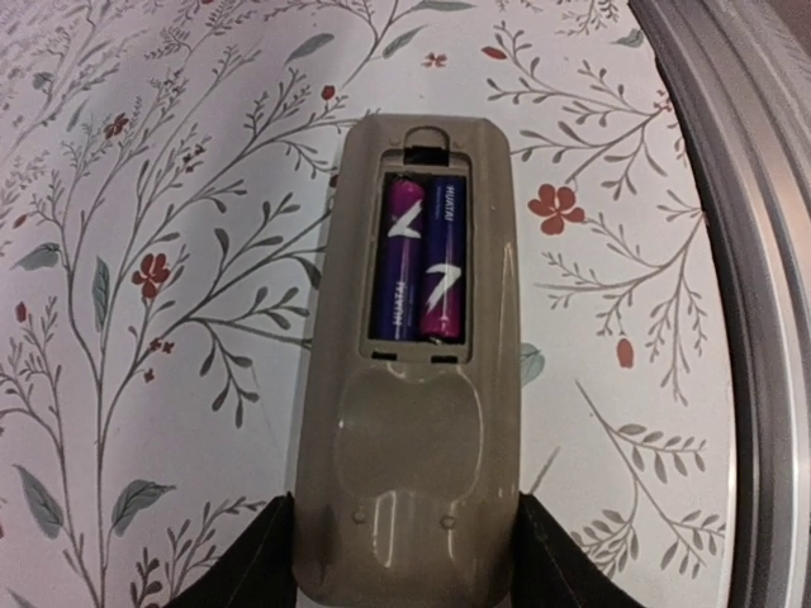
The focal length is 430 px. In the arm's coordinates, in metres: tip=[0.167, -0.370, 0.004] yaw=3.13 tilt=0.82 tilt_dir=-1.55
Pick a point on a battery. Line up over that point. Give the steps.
Battery: at (444, 243)
Spot straight below the gripper: (403, 516)
Error right in the image ≈ 0.010 m
Error up in the image ≈ 0.063 m
Image right, in the arm's axes = (cos(yaw), sin(yaw)) = (cos(3.13), sin(3.13)) = (-1.000, 0.012)
Image up, in the arm's axes = (-sin(yaw), cos(yaw)) = (-0.012, -1.000)
Move = error right * image right + error up * image up = 0.010 * (-1.000, 0.012) + 0.063 * (-0.012, -1.000) = (-0.011, -0.063) m
Goal = tip + move = (0.167, -0.370) + (-0.011, -0.063) = (0.156, -0.433) m
Distance to move = sqrt((-0.011)^2 + (-0.063)^2) = 0.064 m
Lined up before the move (within 0.02 m)? 0.064 >= 0.02, so no
